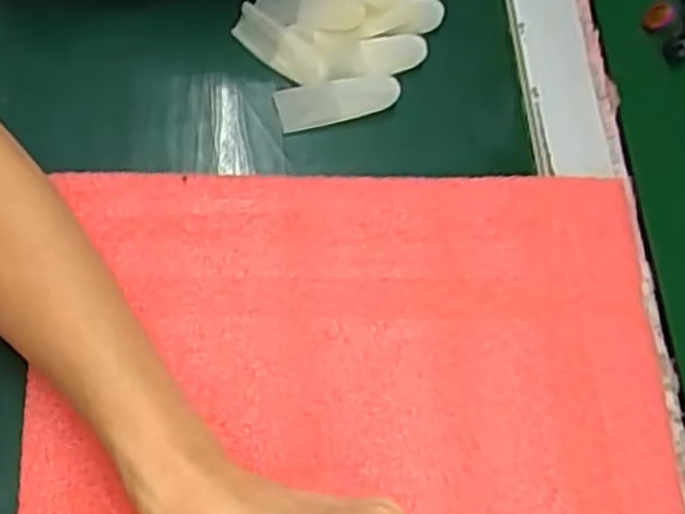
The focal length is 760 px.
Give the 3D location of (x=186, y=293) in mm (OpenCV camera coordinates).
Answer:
(-68, 16, 332)

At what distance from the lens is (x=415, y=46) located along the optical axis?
41.2 cm

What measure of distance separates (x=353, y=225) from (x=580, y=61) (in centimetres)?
14.9

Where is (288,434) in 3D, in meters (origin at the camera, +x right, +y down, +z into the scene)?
(-0.022, 0.074, 0.313)

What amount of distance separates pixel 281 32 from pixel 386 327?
0.163m

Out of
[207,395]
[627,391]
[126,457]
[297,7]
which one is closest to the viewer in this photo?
[126,457]

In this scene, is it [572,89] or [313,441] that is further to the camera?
[572,89]

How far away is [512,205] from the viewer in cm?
37.6

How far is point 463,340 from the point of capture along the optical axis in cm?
34.4

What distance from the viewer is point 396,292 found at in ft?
1.145

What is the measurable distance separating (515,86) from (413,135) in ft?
0.198

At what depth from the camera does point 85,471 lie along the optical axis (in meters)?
0.290

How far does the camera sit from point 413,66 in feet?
1.349

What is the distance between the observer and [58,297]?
0.271 metres

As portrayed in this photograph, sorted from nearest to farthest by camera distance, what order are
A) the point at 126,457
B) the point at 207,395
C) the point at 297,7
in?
the point at 126,457
the point at 207,395
the point at 297,7

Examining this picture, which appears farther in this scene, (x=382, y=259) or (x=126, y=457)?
(x=382, y=259)

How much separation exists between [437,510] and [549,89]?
0.219 meters

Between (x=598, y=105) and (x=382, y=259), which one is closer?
(x=382, y=259)

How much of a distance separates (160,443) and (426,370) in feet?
0.426

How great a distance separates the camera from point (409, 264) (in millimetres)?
357

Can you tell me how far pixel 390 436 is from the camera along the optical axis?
0.321 metres

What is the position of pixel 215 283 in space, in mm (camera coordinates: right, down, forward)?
(-56, 12, 338)

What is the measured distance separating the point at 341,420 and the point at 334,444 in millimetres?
11
